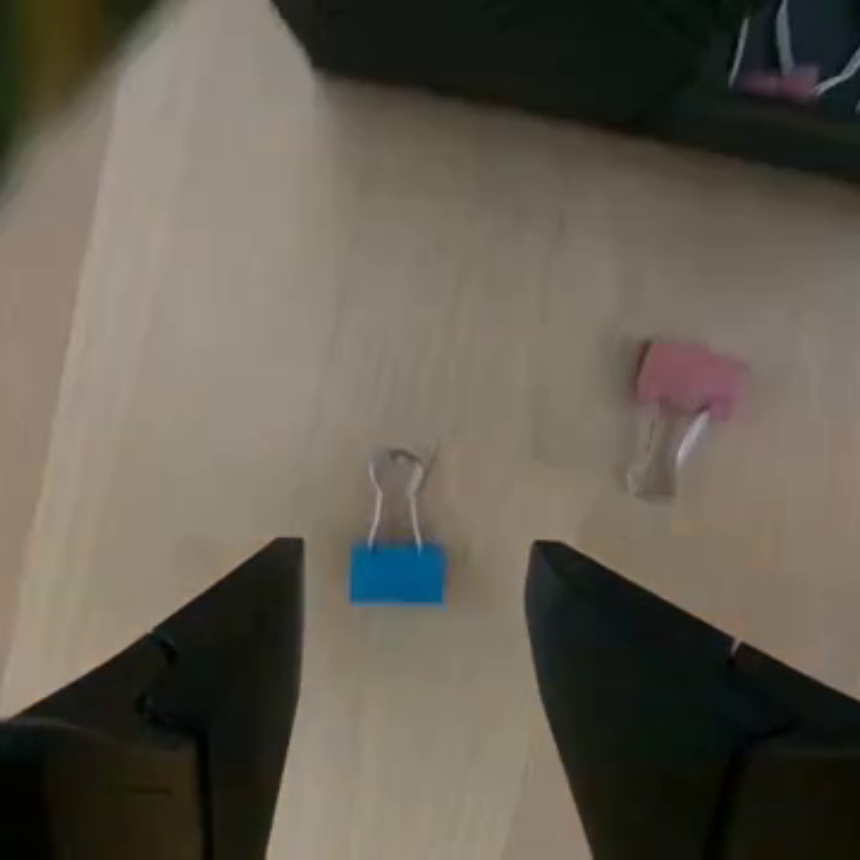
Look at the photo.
Operator: If you convert top-origin pixel y to y-up coordinates using y' = height - y, which has the smaller y', the blue clip located at (397, 569) or the pink clip located at (679, 392)?
Robot: the blue clip
Operator: If a spotlight sweeping sideways lit the pink clip located at (679, 392) first and then the blue clip located at (397, 569), which way was it moving, left or right?
Robot: left
Operator: In standard image pixel coordinates, would the check x(the blue clip located at (397, 569)) > x(the pink clip located at (679, 392)) pass?
Robot: no
Operator: Looking from the bottom of the picture upward, is the pink clip located at (679, 392) seen earlier than the blue clip located at (397, 569)?
Robot: no
